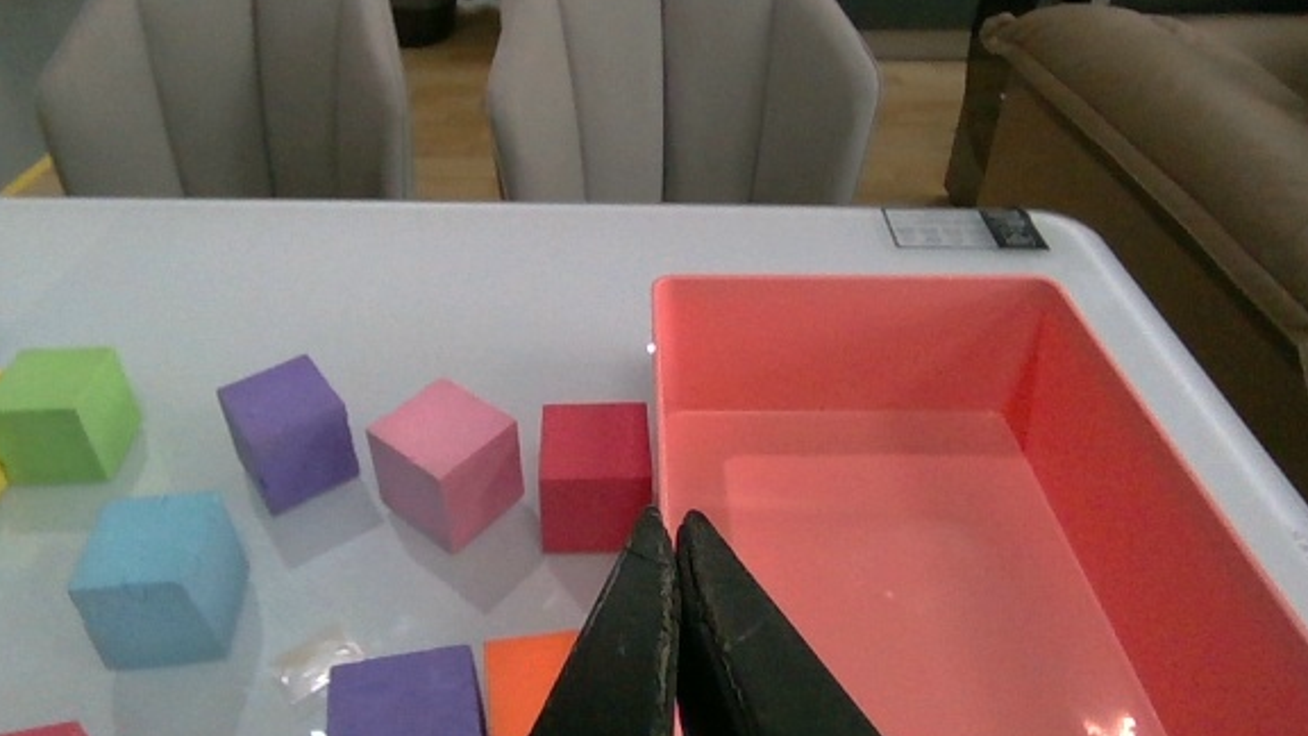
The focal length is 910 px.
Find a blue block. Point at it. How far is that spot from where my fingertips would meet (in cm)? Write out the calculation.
Where the fingertips would meet: at (669, 540), depth ≈ 10.0 cm
Blue block: at (157, 580), depth ≈ 41.9 cm
Ahead = object depth - fingertip depth = 41.9 - 10.0 = 31.9 cm
Right of the fingertips ≈ -21.3 cm
Down from the fingertips ≈ 9.1 cm
Total distance = sqrt(ahead^2 + right^2 + down^2) = sqrt(31.9^2 + (-21.3)^2 + 9.1^2) = 39.4 cm
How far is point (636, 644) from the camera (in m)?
0.077
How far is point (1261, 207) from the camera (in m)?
0.979
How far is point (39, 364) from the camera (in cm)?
55.5
